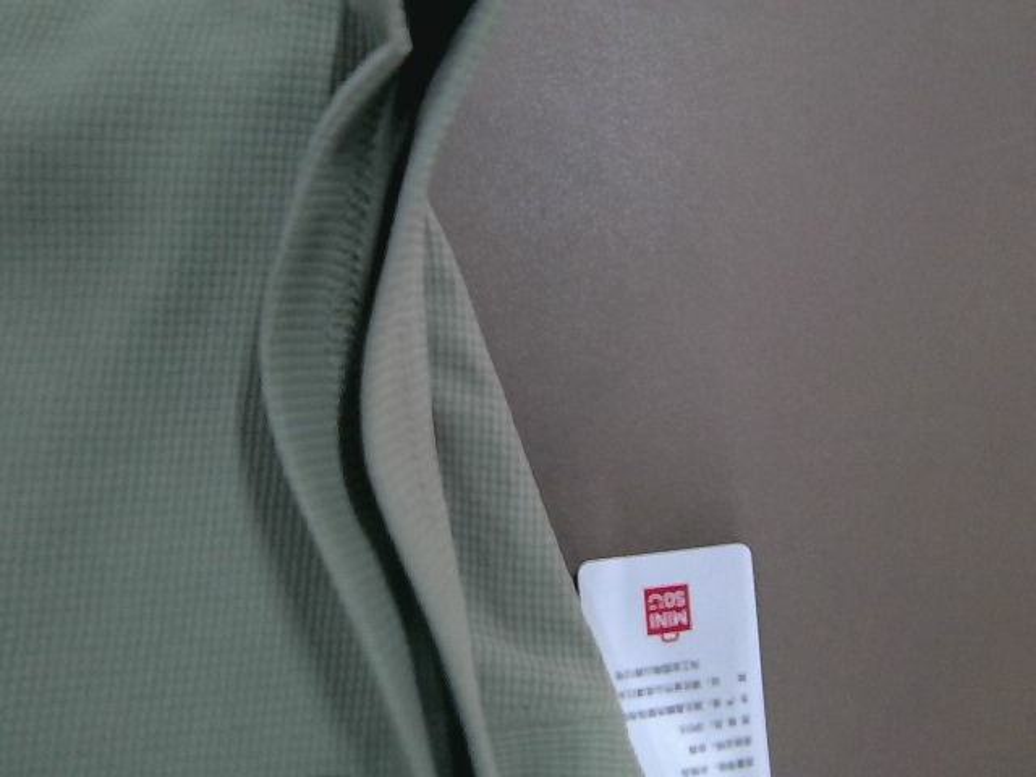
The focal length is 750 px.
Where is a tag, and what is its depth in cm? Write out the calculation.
Pixel: (670, 615)
Edge pixels: (610, 676), (760, 659)
Size in the image = √((760 − 610)² + (676 − 659)²) = 151 px
Actual size ≈ 3.5 cm
Depth = focal length × actual size ÷ size in the image = 750 × 3.5 ÷ 151 = 17.4 cm
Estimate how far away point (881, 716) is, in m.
0.17
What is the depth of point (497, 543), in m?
0.16
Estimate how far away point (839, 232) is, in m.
0.18
